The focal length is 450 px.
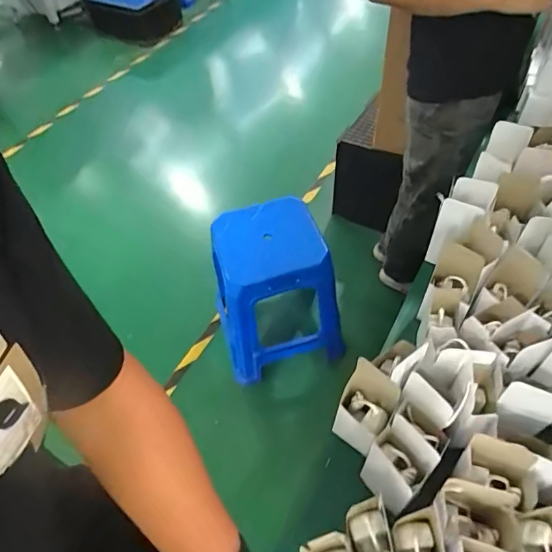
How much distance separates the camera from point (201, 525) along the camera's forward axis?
1.230 feet

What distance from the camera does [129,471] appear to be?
0.381 metres

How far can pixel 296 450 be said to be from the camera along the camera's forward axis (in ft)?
5.179

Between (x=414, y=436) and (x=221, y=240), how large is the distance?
99.4 cm

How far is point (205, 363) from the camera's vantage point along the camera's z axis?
1.783 meters

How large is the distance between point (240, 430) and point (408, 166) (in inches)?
43.82

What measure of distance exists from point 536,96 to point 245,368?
3.484ft

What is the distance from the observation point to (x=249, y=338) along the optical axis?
134.0 cm

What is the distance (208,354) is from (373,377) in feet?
4.328

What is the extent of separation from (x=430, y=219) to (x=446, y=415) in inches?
35.38

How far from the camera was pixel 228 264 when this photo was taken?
1.366 metres

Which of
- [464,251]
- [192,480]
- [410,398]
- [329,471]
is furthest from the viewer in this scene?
[329,471]

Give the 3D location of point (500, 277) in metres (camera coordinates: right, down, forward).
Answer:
(0.321, 0.003, 0.643)

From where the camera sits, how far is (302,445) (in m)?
1.569

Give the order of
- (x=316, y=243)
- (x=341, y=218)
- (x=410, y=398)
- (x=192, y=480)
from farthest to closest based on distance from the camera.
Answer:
(x=341, y=218), (x=316, y=243), (x=410, y=398), (x=192, y=480)

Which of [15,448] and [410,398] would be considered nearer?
[15,448]

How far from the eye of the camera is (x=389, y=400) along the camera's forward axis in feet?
1.762

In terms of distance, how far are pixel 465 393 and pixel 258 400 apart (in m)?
1.246

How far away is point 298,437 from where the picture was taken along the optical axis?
158.2 cm

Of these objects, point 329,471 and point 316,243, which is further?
point 329,471

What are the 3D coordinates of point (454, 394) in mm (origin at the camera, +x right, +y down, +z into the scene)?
(220, 146, 547)

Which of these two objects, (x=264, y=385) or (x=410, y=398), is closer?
(x=410, y=398)

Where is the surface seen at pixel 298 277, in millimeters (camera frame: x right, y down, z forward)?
(61, 6, 1191)
